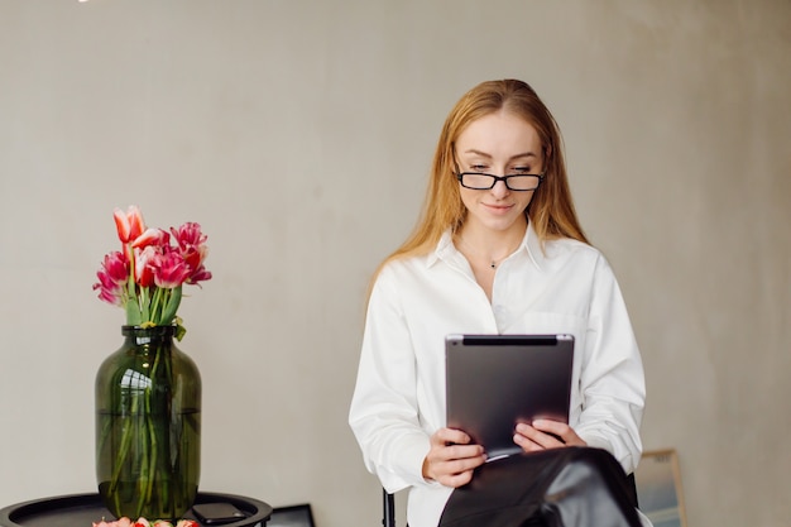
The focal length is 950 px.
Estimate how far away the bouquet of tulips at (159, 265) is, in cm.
191.4
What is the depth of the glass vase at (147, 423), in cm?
185.7
